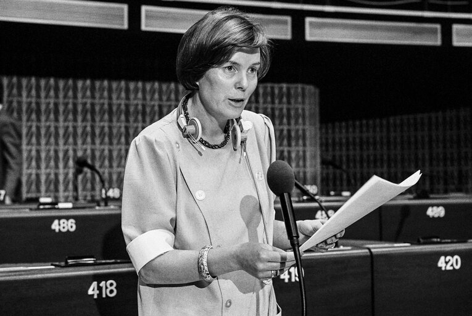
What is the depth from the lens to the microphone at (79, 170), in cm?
405.9
